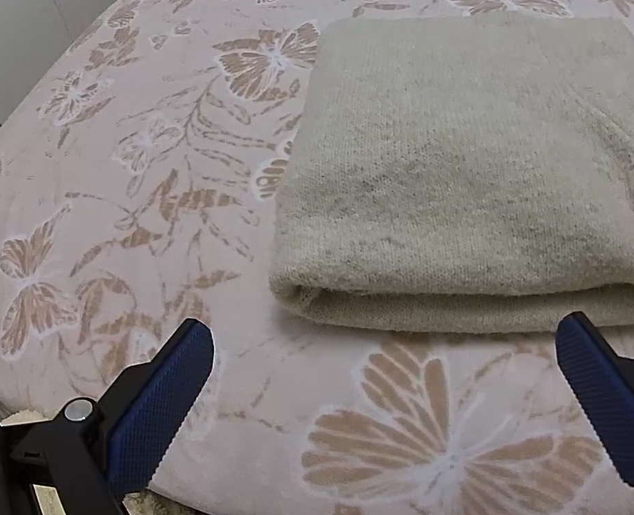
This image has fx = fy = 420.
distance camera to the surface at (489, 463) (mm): 179
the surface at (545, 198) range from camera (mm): 175
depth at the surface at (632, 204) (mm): 166
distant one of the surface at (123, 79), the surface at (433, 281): surface at (123, 79)
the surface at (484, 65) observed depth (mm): 230
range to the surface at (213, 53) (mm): 415
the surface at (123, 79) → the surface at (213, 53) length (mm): 115
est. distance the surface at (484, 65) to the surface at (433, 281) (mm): 147
